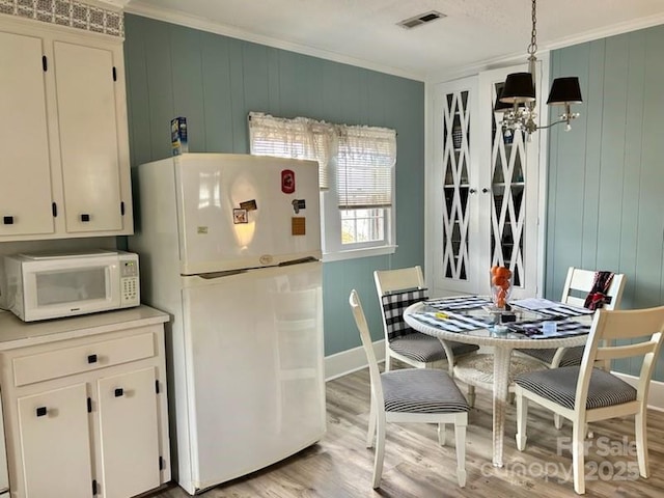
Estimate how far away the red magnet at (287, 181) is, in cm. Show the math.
Edges: (288, 169), (288, 194)
Real size ≈ 13.1 cm
Size in pixels = 194 − 169 = 25 px
Focal length ≈ 500 px
Depth = focal length × real size ÷ size in pixels = 500 × 13.1 ÷ 25 = 262.0 cm
